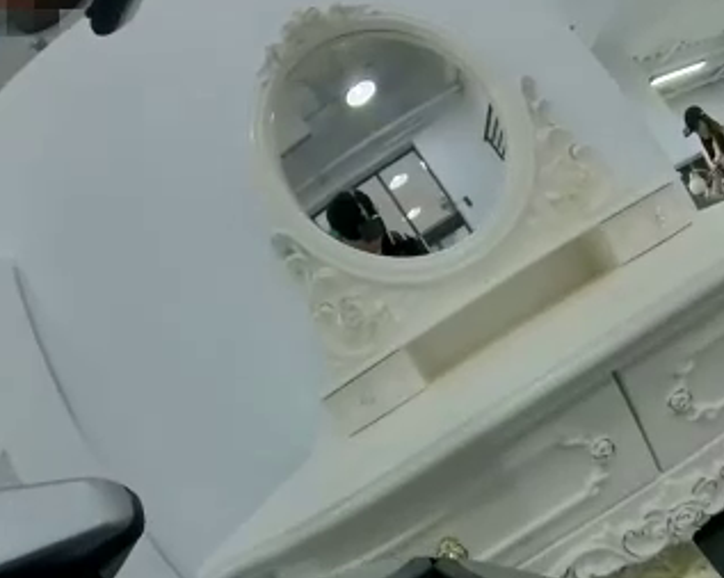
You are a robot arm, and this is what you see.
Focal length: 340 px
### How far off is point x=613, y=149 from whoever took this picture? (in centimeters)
56.6

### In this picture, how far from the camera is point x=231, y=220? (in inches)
30.0

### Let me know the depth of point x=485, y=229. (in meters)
0.614

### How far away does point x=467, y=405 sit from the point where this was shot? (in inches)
11.6

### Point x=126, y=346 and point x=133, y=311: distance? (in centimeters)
8.9

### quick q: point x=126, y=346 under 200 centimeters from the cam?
Yep

